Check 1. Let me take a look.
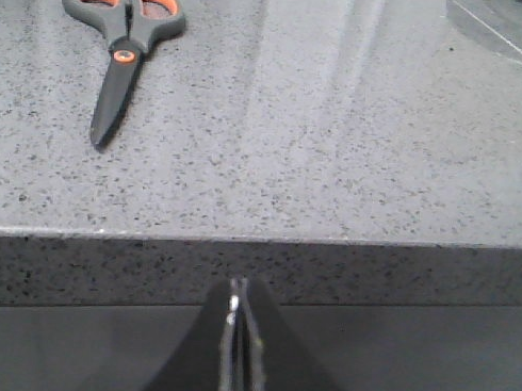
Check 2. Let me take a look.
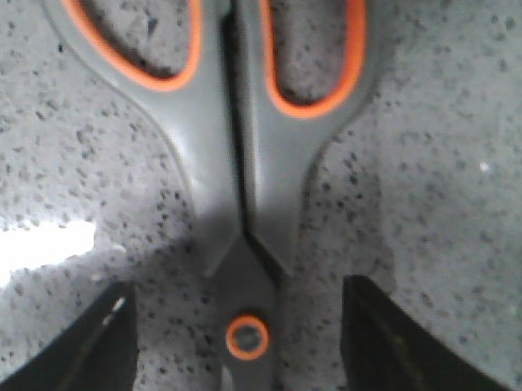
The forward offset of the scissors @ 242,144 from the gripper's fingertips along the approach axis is two centimetres.
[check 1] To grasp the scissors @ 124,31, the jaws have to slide left.
